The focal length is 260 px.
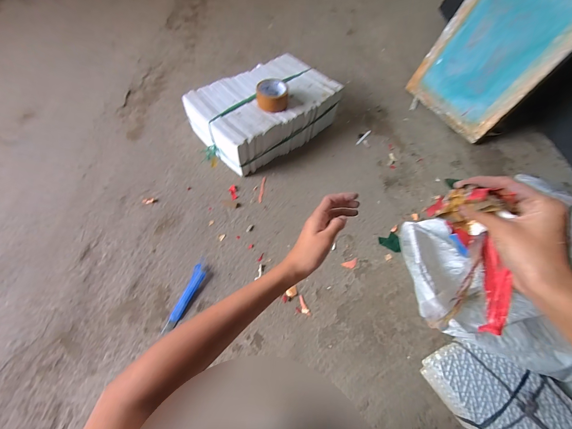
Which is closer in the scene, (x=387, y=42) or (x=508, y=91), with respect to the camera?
(x=508, y=91)

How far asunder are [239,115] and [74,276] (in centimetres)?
58.4

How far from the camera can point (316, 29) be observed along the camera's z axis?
1334 millimetres

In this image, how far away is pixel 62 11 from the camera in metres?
1.315

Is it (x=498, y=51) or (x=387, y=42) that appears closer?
(x=498, y=51)

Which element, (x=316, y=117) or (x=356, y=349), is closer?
(x=356, y=349)

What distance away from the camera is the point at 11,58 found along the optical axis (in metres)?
1.081

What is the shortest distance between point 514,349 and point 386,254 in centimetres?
30.2

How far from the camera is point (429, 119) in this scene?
38.11 inches

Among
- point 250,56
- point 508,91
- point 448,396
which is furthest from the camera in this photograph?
point 250,56

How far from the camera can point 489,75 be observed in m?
0.844

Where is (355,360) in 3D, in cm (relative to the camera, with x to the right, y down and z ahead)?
(15.2, 32.2, 56.0)

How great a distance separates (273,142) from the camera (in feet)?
2.537

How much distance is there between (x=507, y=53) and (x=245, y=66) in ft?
3.101

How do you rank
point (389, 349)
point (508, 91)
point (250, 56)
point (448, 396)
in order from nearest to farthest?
point (448, 396) → point (389, 349) → point (508, 91) → point (250, 56)

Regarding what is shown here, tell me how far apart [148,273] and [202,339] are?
433mm

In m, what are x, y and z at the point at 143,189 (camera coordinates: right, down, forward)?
(-0.416, -0.074, 0.745)

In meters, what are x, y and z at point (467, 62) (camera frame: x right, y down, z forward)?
(0.630, -0.526, 0.885)

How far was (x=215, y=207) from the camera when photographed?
0.735m

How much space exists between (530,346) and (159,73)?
1.384 meters

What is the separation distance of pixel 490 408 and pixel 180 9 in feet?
6.243

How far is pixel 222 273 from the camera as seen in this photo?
640 mm

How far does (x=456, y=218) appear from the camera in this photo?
27.9 centimetres
